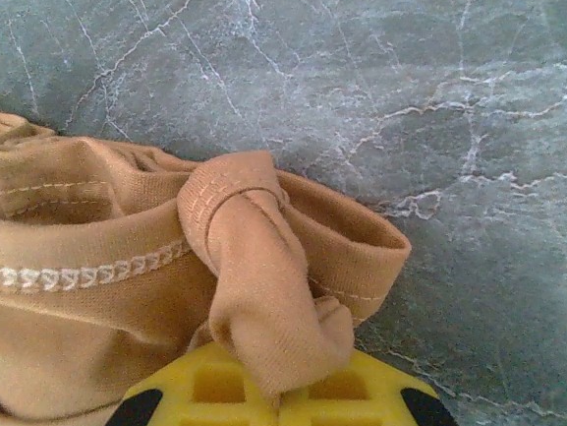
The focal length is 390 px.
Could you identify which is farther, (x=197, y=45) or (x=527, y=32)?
(x=197, y=45)

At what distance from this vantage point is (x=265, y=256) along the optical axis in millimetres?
67

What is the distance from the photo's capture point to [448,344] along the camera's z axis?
0.285 ft

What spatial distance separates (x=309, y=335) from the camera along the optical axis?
6.4cm

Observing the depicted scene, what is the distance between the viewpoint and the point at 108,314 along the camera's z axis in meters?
0.086

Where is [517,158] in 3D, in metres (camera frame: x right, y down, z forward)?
(0.047, -0.011, 0.076)

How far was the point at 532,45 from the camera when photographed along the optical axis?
7.2cm

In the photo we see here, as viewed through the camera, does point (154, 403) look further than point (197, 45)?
No

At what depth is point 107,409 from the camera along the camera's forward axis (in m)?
0.104

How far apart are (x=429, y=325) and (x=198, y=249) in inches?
2.13

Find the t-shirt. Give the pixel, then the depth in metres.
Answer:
[266,304], 0.064 metres

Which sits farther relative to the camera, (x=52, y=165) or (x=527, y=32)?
(x=52, y=165)

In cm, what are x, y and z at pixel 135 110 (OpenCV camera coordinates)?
(-4.2, -2.9, 10.7)

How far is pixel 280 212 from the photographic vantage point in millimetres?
80

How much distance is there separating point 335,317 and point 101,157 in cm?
7.3

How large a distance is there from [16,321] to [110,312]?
43mm

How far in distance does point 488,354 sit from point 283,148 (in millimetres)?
65

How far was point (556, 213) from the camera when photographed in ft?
0.247
